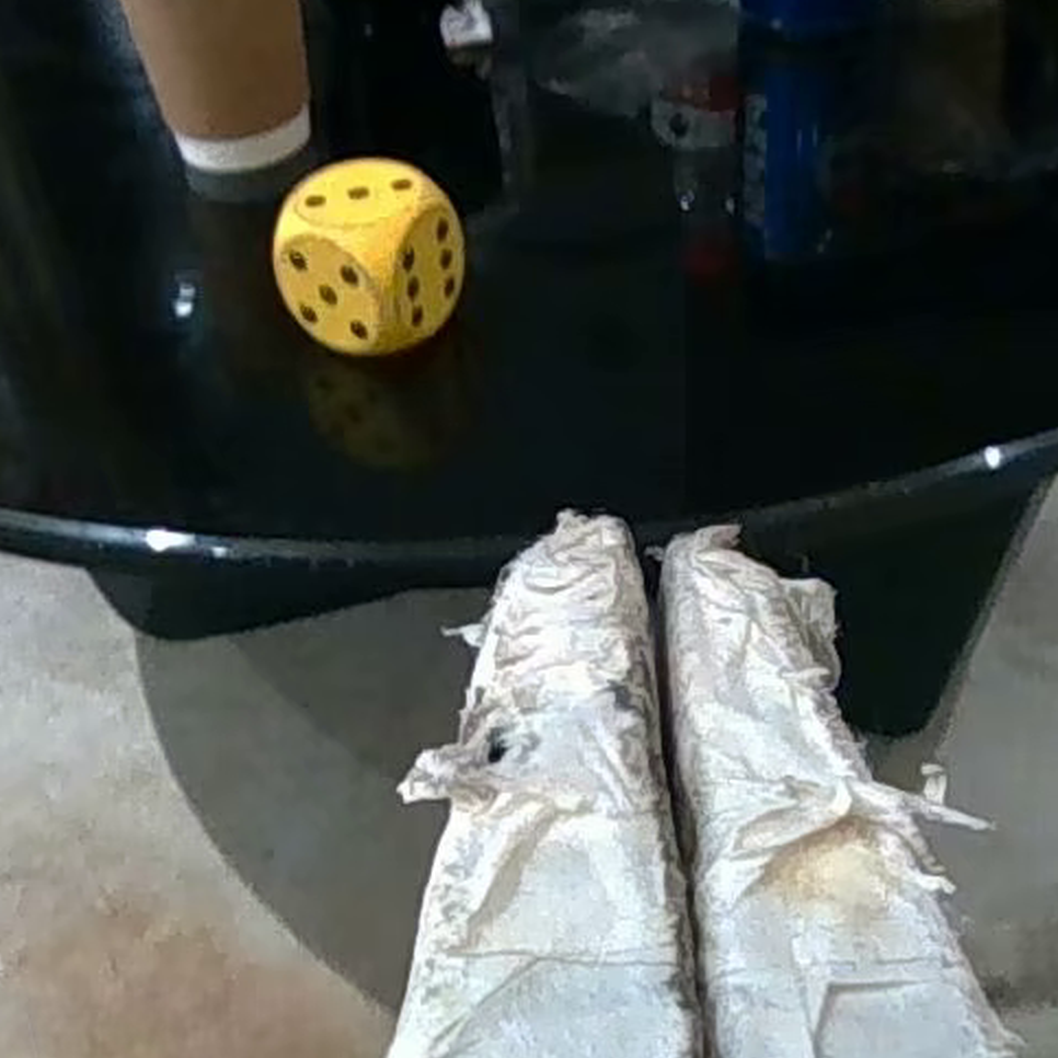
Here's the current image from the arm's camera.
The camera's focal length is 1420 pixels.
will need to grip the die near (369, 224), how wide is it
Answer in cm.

about 7 cm

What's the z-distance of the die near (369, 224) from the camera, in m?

about 0.47 m

